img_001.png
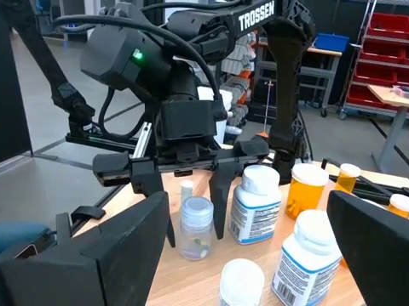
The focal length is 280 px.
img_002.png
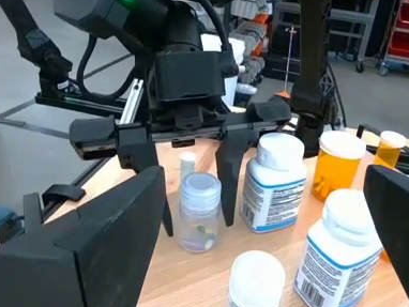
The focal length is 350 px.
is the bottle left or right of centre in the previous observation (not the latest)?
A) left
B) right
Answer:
B) right
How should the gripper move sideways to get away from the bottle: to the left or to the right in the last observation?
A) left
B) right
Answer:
A) left
